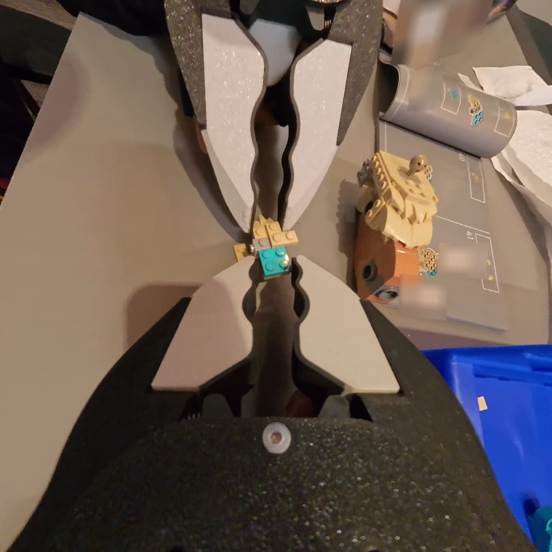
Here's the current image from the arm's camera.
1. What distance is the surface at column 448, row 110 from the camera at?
218 mm from the camera.
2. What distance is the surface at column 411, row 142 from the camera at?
236 mm from the camera.
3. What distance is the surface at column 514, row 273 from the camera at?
224 mm from the camera.
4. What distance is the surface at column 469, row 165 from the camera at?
247 mm from the camera.
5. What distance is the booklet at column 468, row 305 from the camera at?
195 mm from the camera.
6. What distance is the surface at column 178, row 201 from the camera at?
163 mm from the camera.
